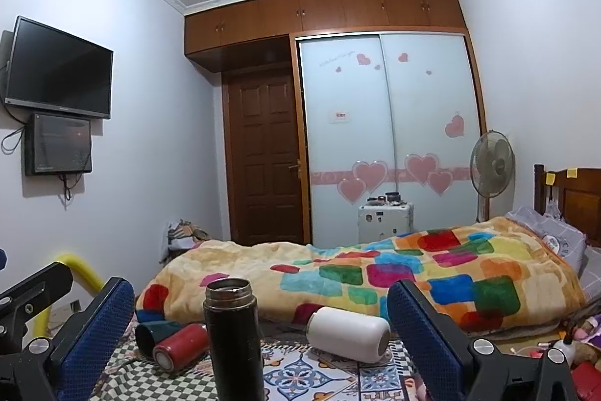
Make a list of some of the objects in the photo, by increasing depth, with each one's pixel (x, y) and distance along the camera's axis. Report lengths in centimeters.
1. white cylindrical bottle: [362, 338], 43.7 cm
2. colorful patchwork blanket: [496, 273], 74.2 cm
3. flat screen television: [50, 68], 112.0 cm
4. electric fan: [492, 162], 148.2 cm
5. white suitcase: [378, 223], 190.1 cm
6. brown wooden door: [240, 22], 240.9 cm
7. brown wooden door: [202, 32], 252.6 cm
8. brown wooden door: [264, 192], 314.4 cm

